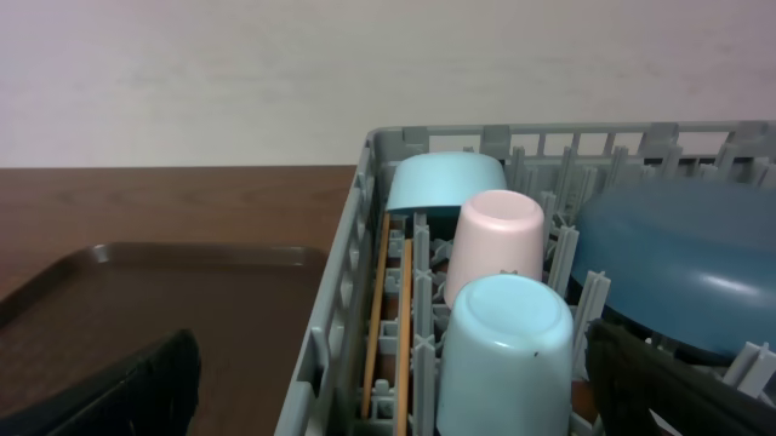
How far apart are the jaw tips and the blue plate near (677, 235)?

24.7cm

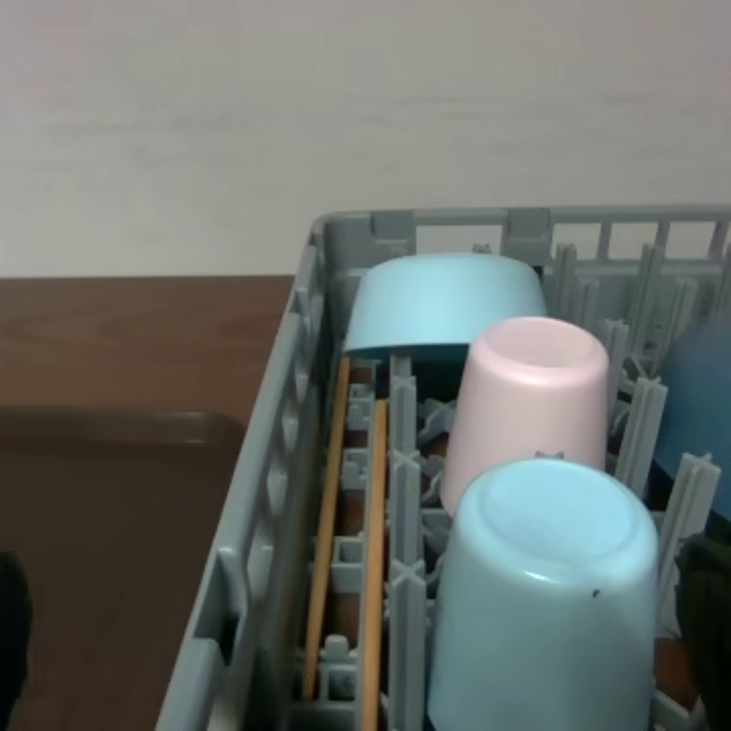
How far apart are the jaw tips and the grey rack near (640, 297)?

40.4cm

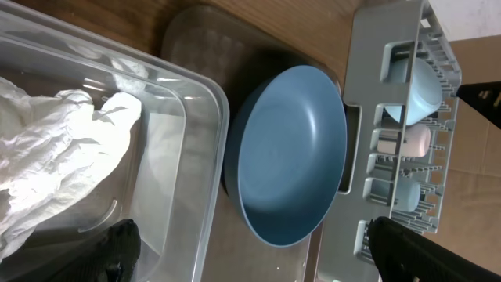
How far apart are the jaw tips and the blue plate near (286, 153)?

24.8cm

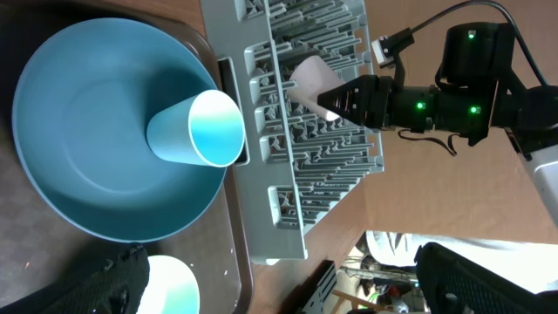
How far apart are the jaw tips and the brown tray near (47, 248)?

23.8cm

